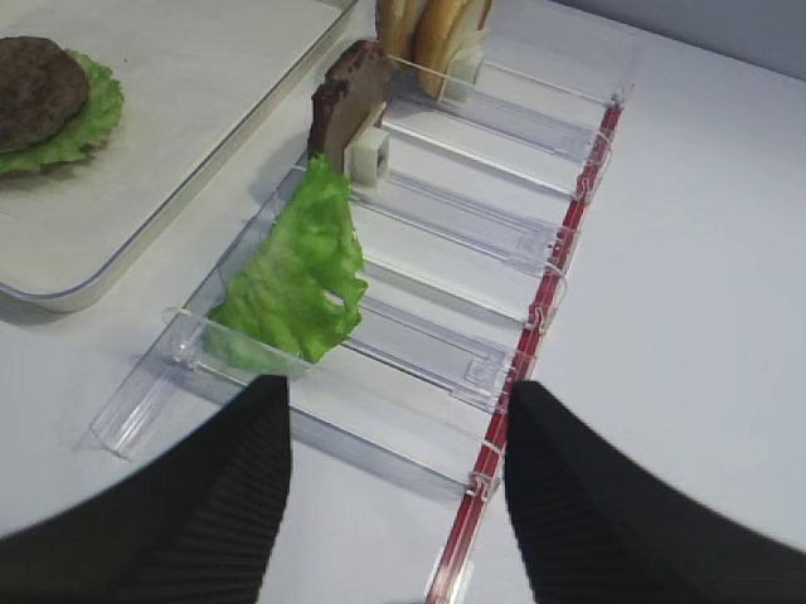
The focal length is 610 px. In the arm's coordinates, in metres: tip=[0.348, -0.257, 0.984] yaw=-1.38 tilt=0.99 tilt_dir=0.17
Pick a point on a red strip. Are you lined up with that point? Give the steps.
Red strip: pixel (471, 508)
Where the gripper would land, going straight down: (383, 579)
Error right in the image ≈ 0.042 m
Error up in the image ≈ 0.032 m
Image right, in the arm's axes = (cos(yaw), sin(yaw)) = (cos(-1.38), sin(-1.38)) = (0.190, -0.982)
Image up, in the arm's axes = (-sin(yaw), cos(yaw)) = (0.982, 0.190)
Move = error right × image right + error up × image up = 0.042 × (0.190, -0.982) + 0.032 × (0.982, 0.190) = (0.039, -0.035) m
Target = tip + move = (0.348, -0.257) + (0.039, -0.035) = (0.387, -0.292) m
Length of the move = √(0.039² + (-0.035)²) = 0.052 m
Lined up (within 0.02 m)? 0.052 ≥ 0.02, so no
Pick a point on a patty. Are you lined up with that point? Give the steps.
Patty: pixel (43, 82)
Where the gripper would land, going straight down: (383, 579)
Error right in the image ≈ -0.223 m
Error up in the image ≈ 0.278 m
Image right, in the arm's axes = (cos(yaw), sin(yaw)) = (cos(-1.38), sin(-1.38)) = (0.190, -0.982)
Image up, in the arm's axes = (-sin(yaw), cos(yaw)) = (0.982, 0.190)
Move = error right × image right + error up × image up = -0.223 × (0.190, -0.982) + 0.278 × (0.982, 0.190) = (0.231, 0.272) m
Target = tip + move = (0.348, -0.257) + (0.231, 0.272) = (0.579, 0.015) m
Length of the move = √(0.231² + 0.272²) = 0.357 m
Lined up (within 0.02 m)? 0.357 ≥ 0.02, so no
